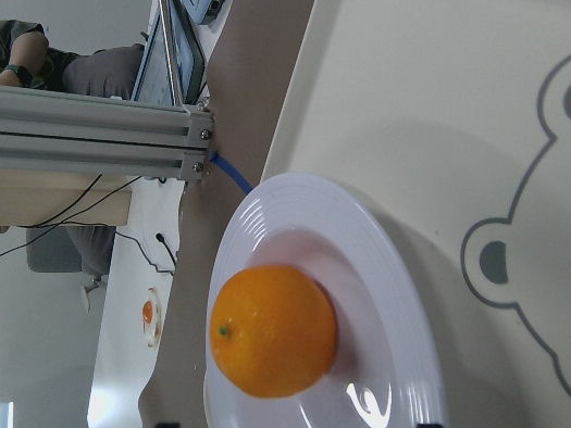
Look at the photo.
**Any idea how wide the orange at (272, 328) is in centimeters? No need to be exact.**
6 centimeters

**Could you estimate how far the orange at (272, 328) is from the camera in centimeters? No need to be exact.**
24 centimeters

